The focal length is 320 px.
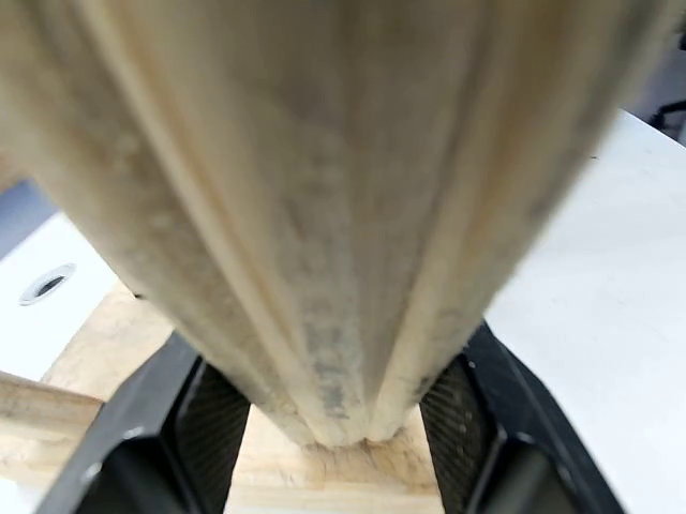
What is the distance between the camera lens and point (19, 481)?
5.07 inches

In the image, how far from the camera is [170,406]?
5.5cm

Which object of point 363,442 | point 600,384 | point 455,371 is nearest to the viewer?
point 455,371

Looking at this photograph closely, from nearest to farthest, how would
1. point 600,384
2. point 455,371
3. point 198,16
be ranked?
point 198,16, point 455,371, point 600,384

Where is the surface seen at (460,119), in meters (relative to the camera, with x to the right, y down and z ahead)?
(0.011, -0.015, 0.031)

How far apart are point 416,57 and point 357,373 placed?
0.164 feet

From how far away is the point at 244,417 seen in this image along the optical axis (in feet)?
0.239

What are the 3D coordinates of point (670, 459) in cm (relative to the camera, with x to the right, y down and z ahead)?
(11.0, 6.3, 10.7)

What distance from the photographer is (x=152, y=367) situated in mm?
60

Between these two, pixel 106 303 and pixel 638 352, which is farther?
pixel 106 303

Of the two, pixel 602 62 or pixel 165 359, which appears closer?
pixel 602 62

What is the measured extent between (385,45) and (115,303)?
228 millimetres

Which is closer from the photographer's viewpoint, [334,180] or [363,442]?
[334,180]

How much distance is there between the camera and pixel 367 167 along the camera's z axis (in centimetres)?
3.3

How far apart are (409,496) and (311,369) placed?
57mm

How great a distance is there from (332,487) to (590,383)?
0.108 metres

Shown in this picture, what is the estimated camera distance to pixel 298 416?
7.5 centimetres

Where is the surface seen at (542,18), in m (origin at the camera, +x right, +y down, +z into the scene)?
(0.016, -0.021, 0.026)

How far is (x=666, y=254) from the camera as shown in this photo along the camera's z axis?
163mm

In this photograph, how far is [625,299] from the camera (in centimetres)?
15.1

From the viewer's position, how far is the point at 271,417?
76mm

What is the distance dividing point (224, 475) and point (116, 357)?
129 millimetres

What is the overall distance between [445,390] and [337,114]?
0.054 meters
